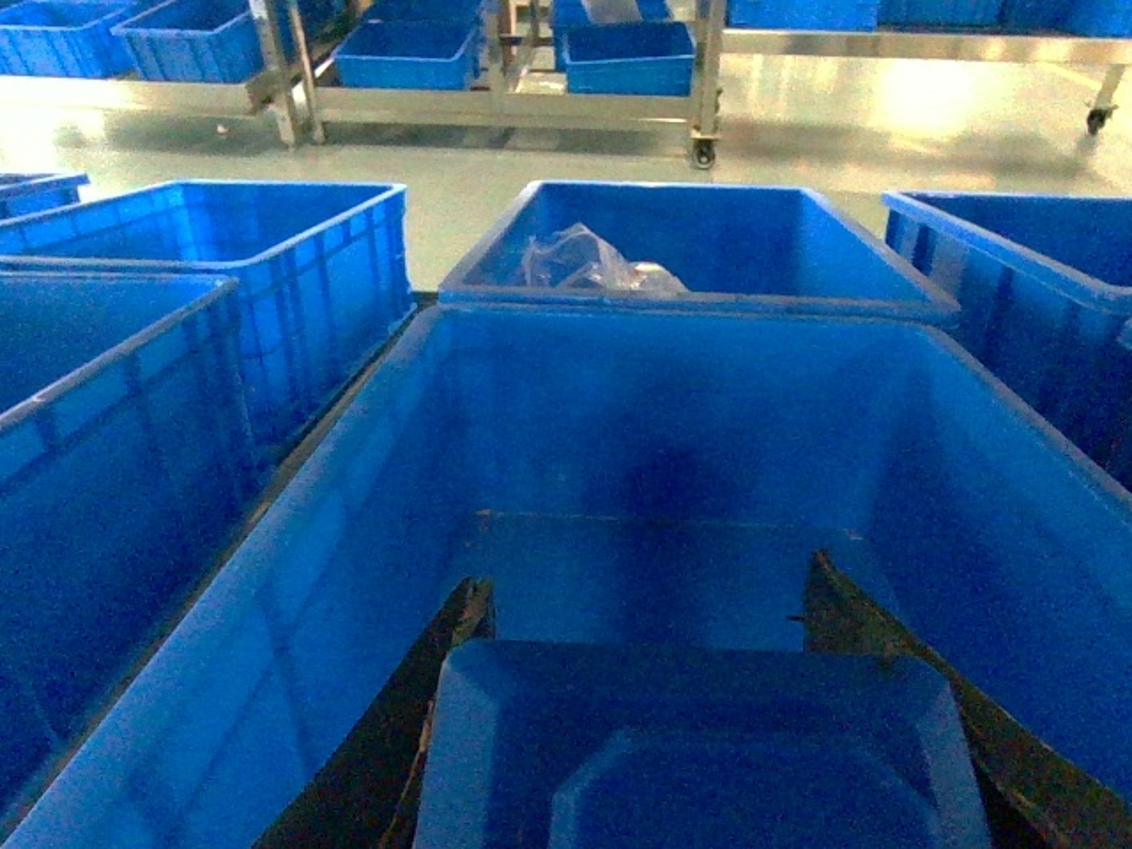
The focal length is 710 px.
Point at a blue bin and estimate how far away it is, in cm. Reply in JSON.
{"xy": [775, 260], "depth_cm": 87.7}
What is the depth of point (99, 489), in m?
0.370
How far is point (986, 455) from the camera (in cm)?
34.5
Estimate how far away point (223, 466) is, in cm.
49.4
